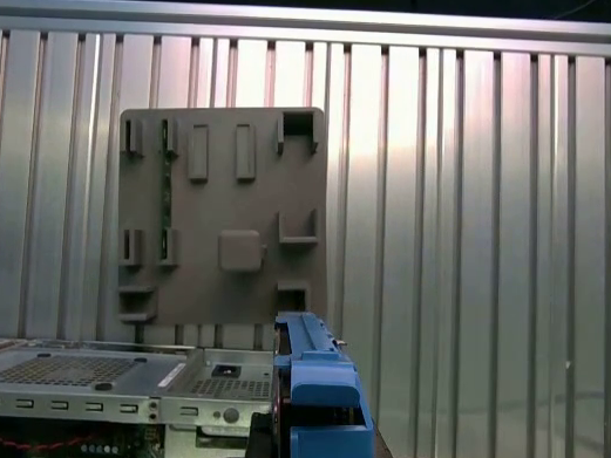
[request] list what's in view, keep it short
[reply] grey panel, ridged metal wall, metal chassis, blue part, red wires
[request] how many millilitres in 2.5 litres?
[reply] 2.5 litres is 2500 millilitres.
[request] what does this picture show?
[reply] It shows a grey panel with moulded holders in front of a corrugated metal wall, with a metal computer-like chassis and a blue part below it.
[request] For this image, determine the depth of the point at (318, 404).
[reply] 4 in
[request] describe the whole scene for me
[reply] A grey moulded panel with raised clips and slots is up against a ridged, shiny metal wall. At the lower left is an open metal chassis with perforated sections and some red wiring below it. A bright blue part sticks up from the bottom edge near the middle.
